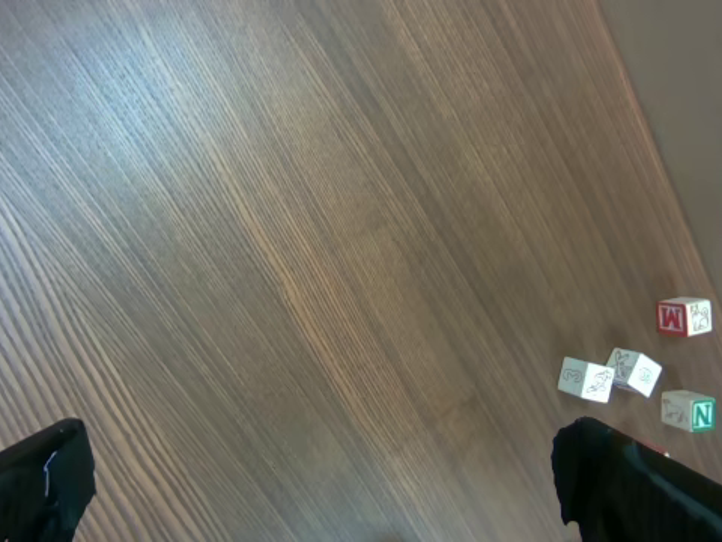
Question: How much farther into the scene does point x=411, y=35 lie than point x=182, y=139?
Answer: 61 millimeters

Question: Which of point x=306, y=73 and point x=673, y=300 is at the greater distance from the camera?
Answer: Point x=673, y=300

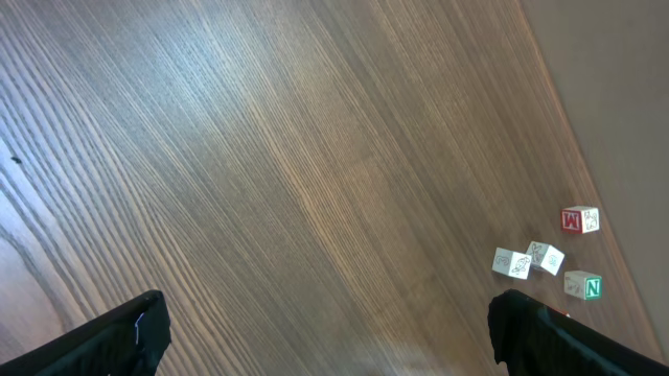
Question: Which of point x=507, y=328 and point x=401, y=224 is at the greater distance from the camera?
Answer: Point x=401, y=224

